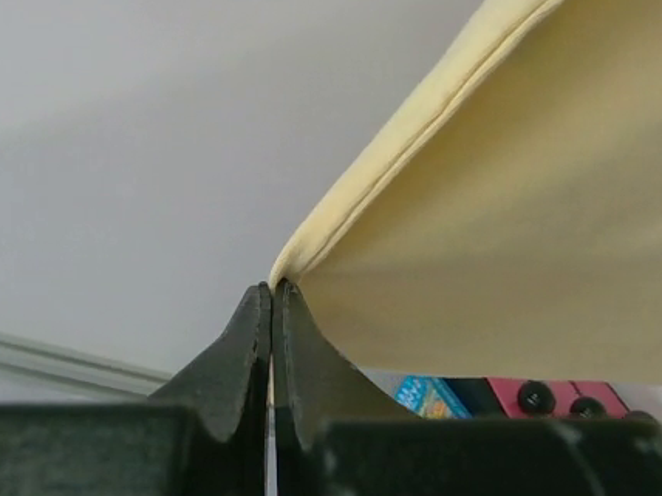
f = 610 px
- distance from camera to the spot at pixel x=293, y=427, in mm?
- 71 millimetres.
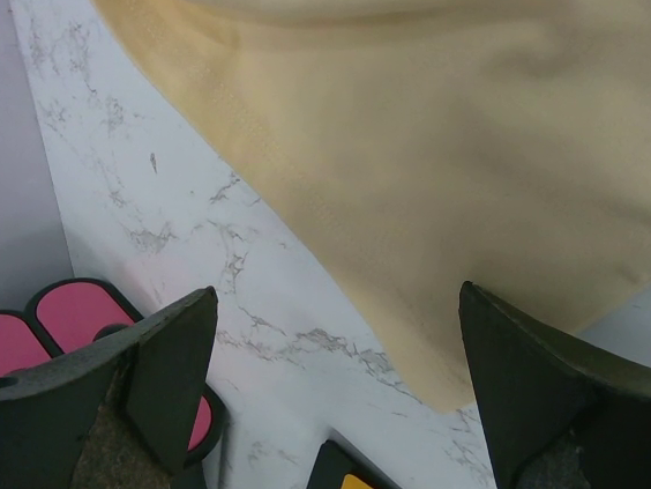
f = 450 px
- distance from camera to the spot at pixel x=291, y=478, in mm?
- 293 millimetres.
